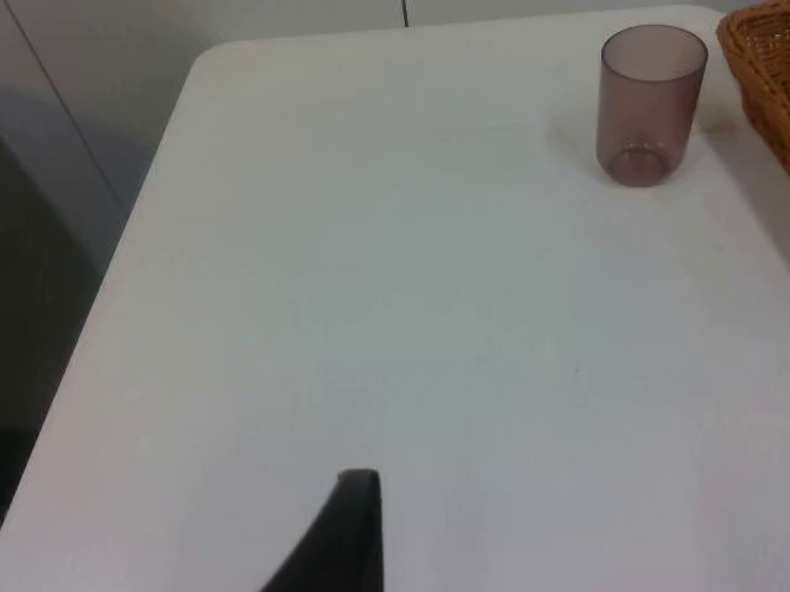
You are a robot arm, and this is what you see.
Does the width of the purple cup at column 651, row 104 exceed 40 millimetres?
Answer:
yep
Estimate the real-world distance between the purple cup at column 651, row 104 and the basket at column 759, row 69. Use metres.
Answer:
Taking depth into account, the purple cup at column 651, row 104 and the basket at column 759, row 69 are 0.09 metres apart.
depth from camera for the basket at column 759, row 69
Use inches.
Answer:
The distance between the lens and the basket at column 759, row 69 is 21 inches.
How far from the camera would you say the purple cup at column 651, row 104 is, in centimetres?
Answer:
From the lens, the purple cup at column 651, row 104 is about 51 centimetres away.
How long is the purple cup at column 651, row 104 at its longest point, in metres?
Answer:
Based on the photo, the length of the purple cup at column 651, row 104 is estimated at 0.11 metres.
